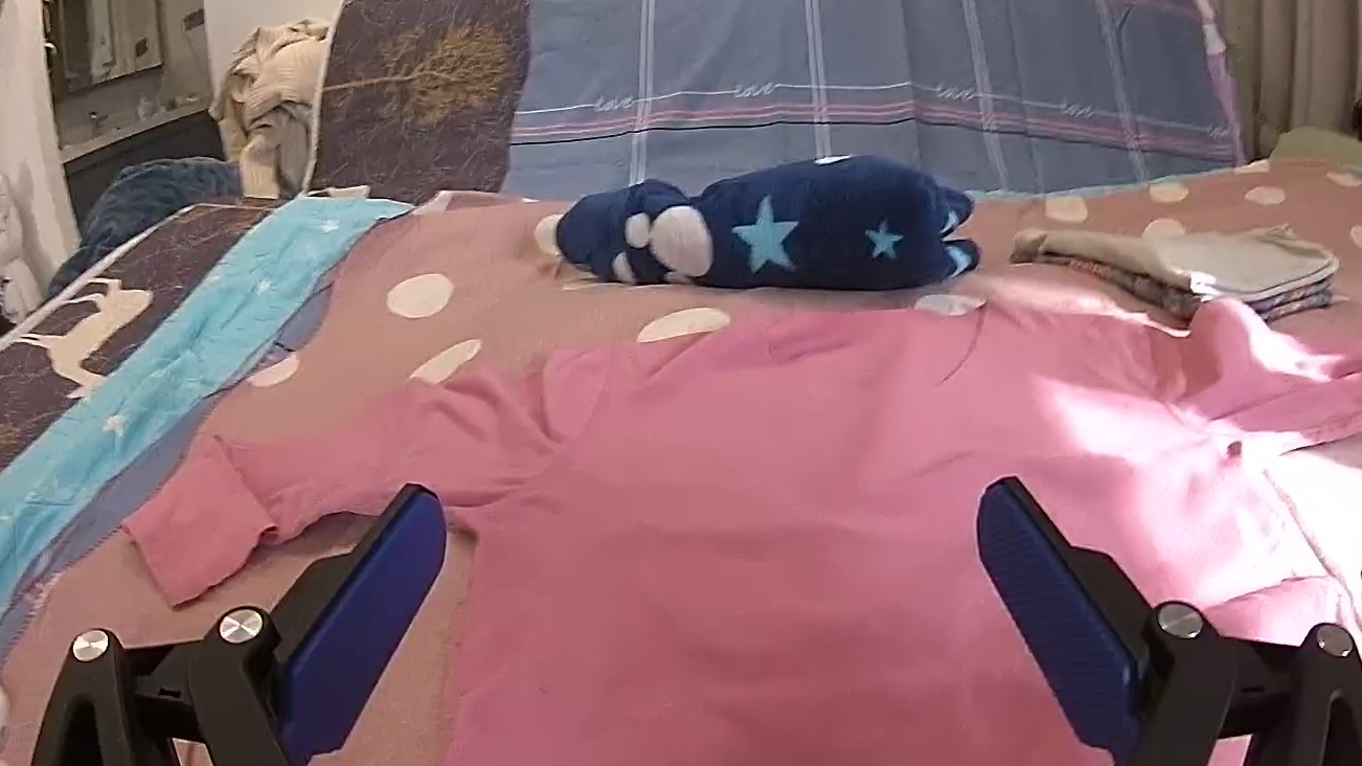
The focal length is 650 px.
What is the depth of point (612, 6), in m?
1.129
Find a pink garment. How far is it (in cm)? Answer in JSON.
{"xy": [761, 725], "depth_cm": 18.6}
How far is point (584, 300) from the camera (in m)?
0.541
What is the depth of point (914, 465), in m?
0.308
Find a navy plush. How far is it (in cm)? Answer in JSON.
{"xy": [854, 221], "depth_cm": 46.6}
